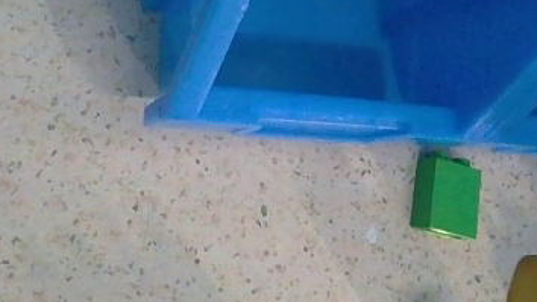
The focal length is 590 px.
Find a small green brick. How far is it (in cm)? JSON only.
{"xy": [445, 193], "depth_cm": 31.2}
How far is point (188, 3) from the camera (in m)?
0.229
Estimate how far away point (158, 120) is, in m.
0.233
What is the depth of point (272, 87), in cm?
30.2
